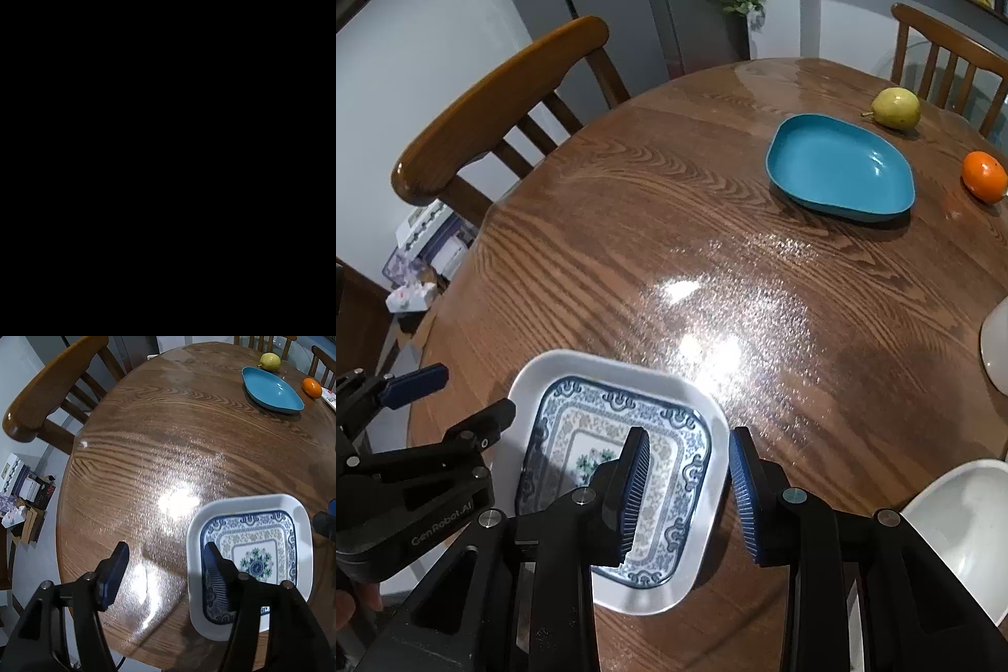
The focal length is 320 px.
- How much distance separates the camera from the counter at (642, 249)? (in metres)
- about 0.247 m
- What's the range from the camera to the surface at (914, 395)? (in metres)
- about 0.164 m
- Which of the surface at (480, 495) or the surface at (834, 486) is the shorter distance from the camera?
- the surface at (480, 495)
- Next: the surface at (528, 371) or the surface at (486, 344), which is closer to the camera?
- the surface at (528, 371)
